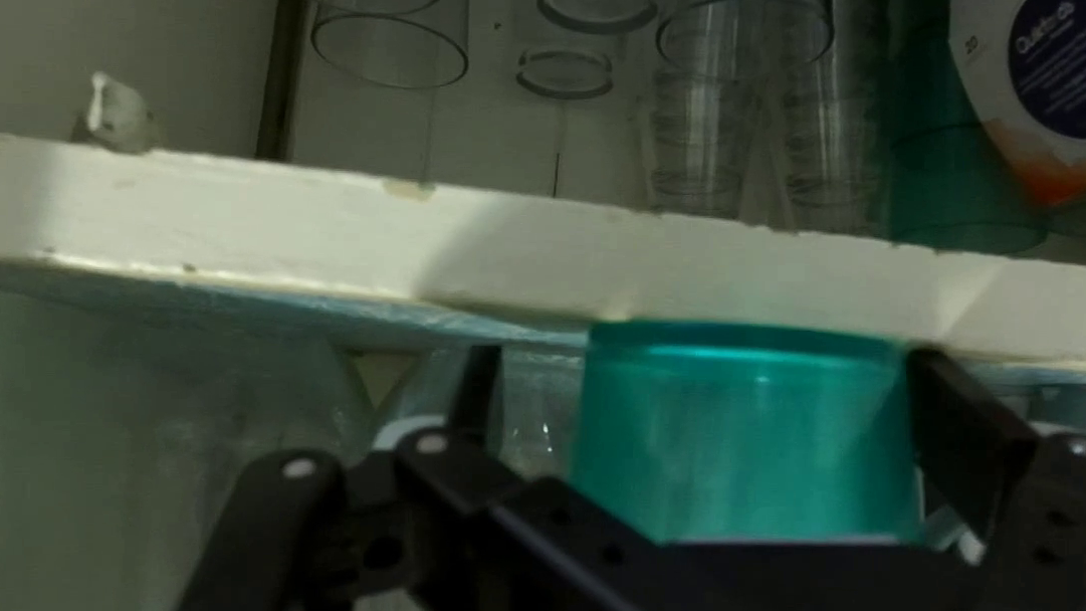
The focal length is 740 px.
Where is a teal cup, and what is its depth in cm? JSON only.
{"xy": [742, 430], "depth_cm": 14.0}
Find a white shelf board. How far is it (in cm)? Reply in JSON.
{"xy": [311, 228], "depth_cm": 13.2}
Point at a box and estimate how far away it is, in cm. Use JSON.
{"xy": [1076, 68], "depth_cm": 29.3}
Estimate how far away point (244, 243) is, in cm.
13.0
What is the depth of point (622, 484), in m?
0.146
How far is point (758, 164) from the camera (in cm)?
45.0
